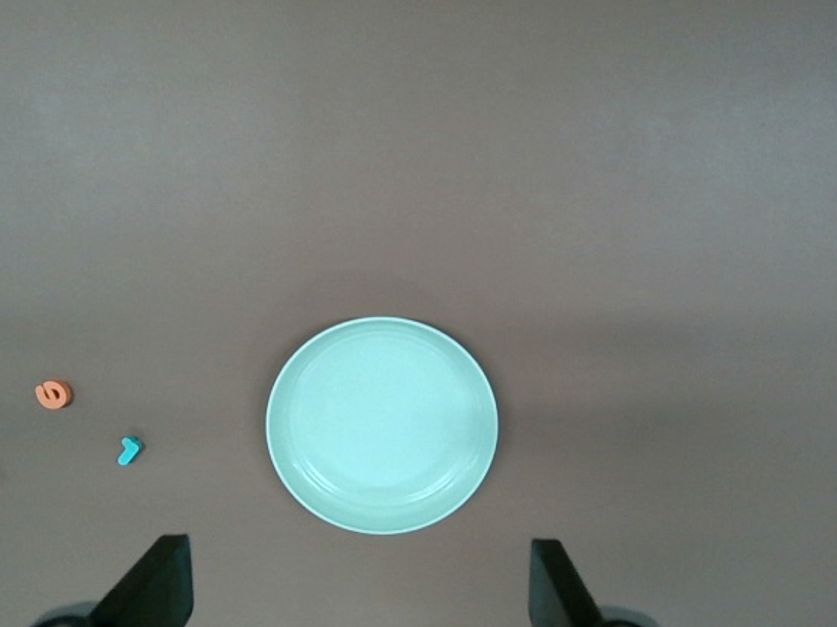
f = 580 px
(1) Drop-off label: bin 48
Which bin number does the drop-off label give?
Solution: The drop-off label gives bin 48.
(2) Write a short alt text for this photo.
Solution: Pale green plate and two small colorful pieces
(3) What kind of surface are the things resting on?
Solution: A plain grayish-brown surface
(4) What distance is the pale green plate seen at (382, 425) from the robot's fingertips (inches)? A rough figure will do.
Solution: 14 inches.
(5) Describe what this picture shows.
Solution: A round, pale aqua-green plate sits on a plain grayish-brown surface with a small orange piece and a small blue piece to its left, and two dark gripper fingers show at the bottom edge.
